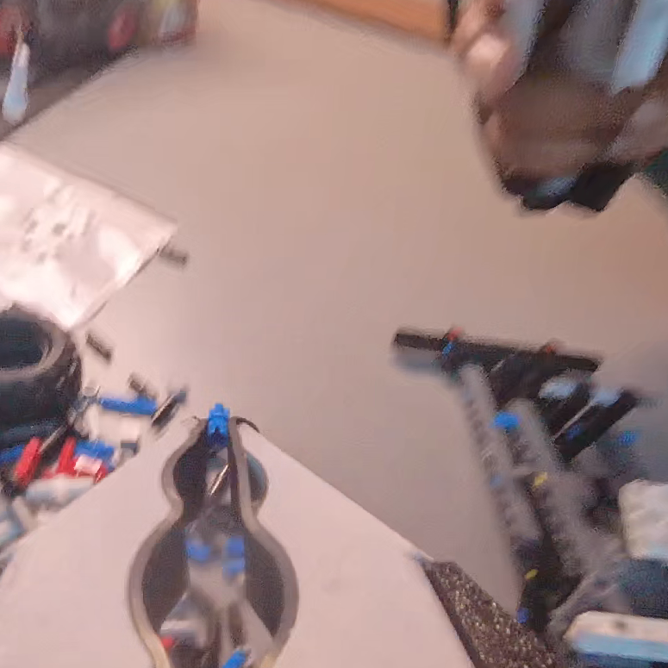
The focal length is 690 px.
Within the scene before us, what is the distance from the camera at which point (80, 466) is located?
250mm

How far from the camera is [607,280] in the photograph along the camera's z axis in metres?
0.452

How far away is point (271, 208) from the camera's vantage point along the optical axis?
0.434 meters

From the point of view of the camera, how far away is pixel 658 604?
212 millimetres

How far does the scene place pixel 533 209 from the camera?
12.59 inches

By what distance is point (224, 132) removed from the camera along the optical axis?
49.3 centimetres

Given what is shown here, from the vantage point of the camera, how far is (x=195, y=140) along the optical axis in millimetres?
476
